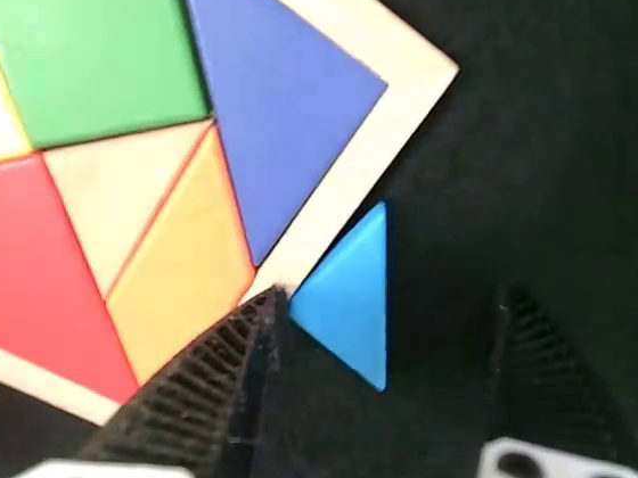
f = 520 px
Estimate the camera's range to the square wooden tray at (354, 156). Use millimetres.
In camera coordinates, the square wooden tray at (354, 156) has a depth of 110 mm.
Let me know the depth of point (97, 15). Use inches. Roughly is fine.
In this image, the depth of point (97, 15) is roughly 4 in.
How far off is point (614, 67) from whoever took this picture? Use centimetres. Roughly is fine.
The range from the camera to point (614, 67) is 11 cm.
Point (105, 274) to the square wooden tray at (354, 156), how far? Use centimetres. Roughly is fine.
The distance from point (105, 274) to the square wooden tray at (354, 156) is 6 cm.
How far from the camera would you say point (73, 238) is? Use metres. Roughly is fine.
From the viewpoint of this photo, point (73, 238) is 0.12 m away.
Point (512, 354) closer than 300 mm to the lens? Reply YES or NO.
YES
